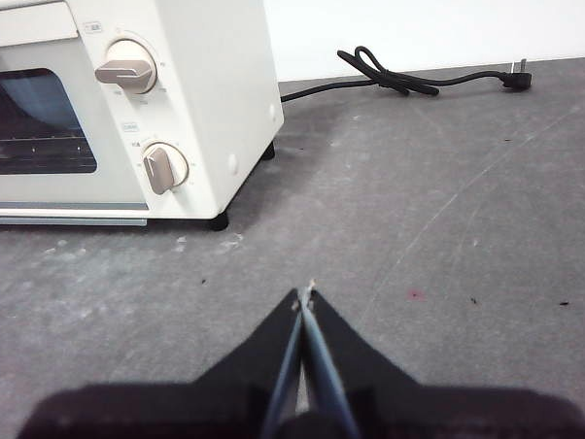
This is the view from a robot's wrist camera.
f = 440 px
- Camera-to-surface at (209, 266) range in cm? No need to be exact. Reply in plain English.
- The depth is 36cm.
- Based on this photo, what's the distance between the knobs @ (131, 68) and the surface at (567, 50) in cm? No need to be exact. Reply in plain English.
- I get 65cm.
- Camera-to-knobs @ (131, 68) range in cm? No need to be exact. Reply in plain English.
- The camera is 28cm from the knobs @ (131, 68).
